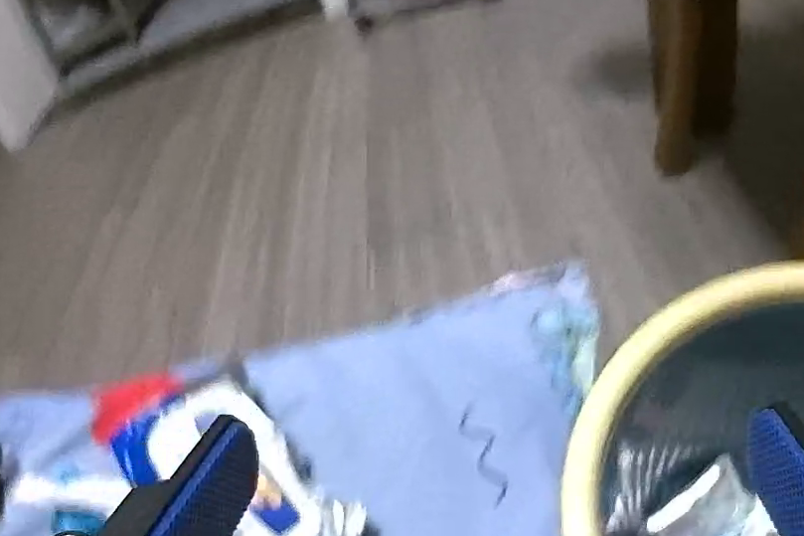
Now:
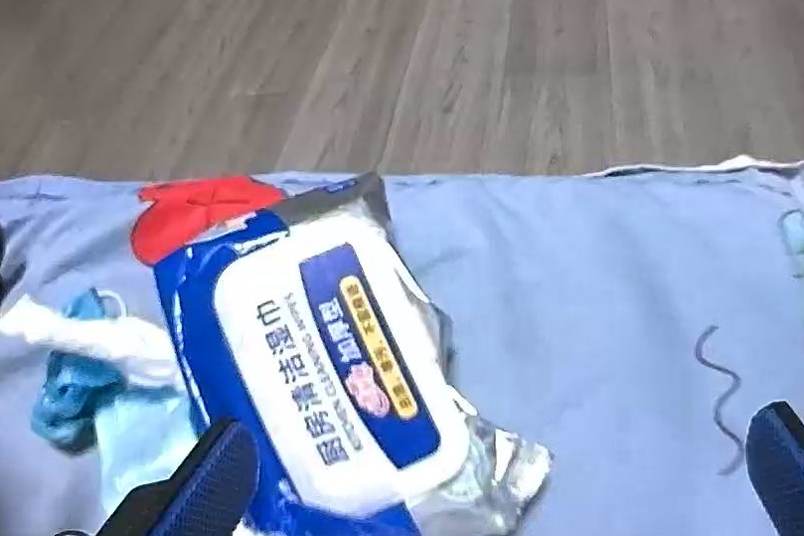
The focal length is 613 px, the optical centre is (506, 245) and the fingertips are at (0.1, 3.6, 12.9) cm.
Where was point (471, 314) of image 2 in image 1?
[321, 437]
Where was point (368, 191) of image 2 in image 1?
[232, 369]
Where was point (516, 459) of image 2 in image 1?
[346, 517]
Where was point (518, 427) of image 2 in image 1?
[347, 497]
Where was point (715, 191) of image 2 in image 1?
[479, 311]
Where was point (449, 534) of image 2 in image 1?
out of view
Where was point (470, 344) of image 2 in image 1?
[322, 457]
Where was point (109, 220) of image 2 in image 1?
[74, 420]
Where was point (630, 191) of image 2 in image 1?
[410, 328]
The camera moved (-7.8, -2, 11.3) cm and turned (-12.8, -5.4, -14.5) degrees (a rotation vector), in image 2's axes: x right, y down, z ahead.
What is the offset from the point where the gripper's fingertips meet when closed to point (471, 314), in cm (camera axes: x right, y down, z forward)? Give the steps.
In image 1: (321, 437)
Lens distortion: too large to triangulate
Depth by eye ≈ 24.6 cm
Right of the camera = (x − centre x) × depth / focal length = (471 − 506) × 24.6 / 613 = -1.4 cm
Down from the camera = (y − centre y) × depth / focal length = (314 − 245) × 24.6 / 613 = 2.8 cm
From the fingertips = (right, down, depth) − fingertips = (-1.4, 2.8, 24.6) − (0.1, 3.6, 12.9) = (-1.5, -0.8, 11.7) cm
Is that point where the fingertips would close? no
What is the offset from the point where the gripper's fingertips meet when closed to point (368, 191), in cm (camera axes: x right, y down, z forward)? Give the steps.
In image 1: (232, 369)
Lens distortion: too large to triangulate
Depth by eye ≈ 23.1 cm
Right of the camera = (x − centre x) × depth / focal length = (368 − 506) × 23.1 / 613 = -5.2 cm
Down from the camera = (y − centre y) × depth / focal length = (191 − 245) × 23.1 / 613 = -2.0 cm
From the fingertips = (right, down, depth) − fingertips = (-5.2, -2.0, 23.1) − (0.1, 3.6, 12.9) = (-5.3, -5.6, 10.2) cm
Is that point where the fingertips would close? no
